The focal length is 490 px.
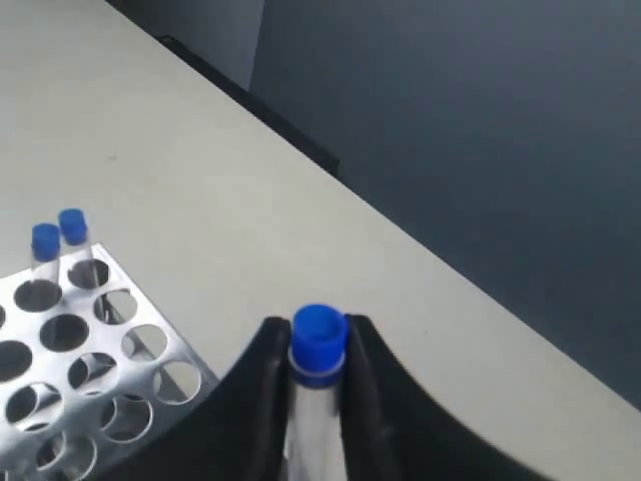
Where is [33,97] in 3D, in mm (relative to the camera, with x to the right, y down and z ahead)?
(-313, -136, 545)

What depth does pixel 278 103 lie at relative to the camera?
44.00 inches

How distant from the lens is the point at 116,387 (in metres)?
0.230

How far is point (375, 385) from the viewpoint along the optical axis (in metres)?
0.085

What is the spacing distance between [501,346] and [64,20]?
0.711m

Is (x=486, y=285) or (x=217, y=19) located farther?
(x=217, y=19)

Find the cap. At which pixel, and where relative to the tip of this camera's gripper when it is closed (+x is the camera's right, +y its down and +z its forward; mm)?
[317, 342], offset (0, -7, -19)

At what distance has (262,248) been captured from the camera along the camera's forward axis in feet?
1.510

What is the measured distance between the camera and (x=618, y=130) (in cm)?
64.6

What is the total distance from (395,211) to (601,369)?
1.396ft

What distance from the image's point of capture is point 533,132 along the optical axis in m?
0.724

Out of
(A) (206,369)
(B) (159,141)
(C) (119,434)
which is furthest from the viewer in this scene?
(B) (159,141)

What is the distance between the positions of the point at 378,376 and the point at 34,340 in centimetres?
20.9

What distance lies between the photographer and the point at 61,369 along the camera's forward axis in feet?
0.754

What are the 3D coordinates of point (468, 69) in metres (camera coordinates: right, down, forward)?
(0.229, -0.234, 0.764)

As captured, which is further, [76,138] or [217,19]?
[217,19]

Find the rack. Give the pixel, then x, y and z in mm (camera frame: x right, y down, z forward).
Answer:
(89,340), at (-113, 58, 244)

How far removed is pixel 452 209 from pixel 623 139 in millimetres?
286

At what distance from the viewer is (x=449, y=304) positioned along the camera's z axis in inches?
18.57
